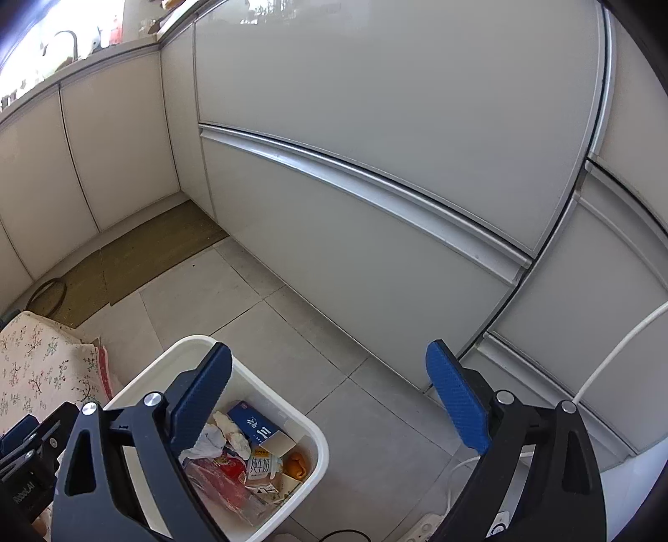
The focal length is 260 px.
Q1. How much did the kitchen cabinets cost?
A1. The photo doesn't show what the cabinets cost, so I can't tell.

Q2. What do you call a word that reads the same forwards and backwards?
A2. It's called a palindrome.

Q3. Is the blue carton at pixel [255, 430] nearer the camera than the white bin at pixel [317, 442] is? (Y/N)
A3. N.

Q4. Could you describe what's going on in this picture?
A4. A gripper with two dark arms and blue pads is held over a kitchen floor with grey tiles. Between the arms is an open container with assorted rubbish inside, and a patterned fabric lies to the left. Glossy pale cabinets line the room, with a counter and a tap by a bright window at the top left.

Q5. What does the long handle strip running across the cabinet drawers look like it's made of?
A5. It looks like a silvery metal, possibly aluminium.

Q6. How far does the tiled floor at pixel [267, 325] lie from the point of view of this shot in cm?
A6. Roughly 60.6 cm.

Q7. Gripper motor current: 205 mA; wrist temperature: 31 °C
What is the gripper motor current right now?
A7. The gripper motor current is 205 mA.

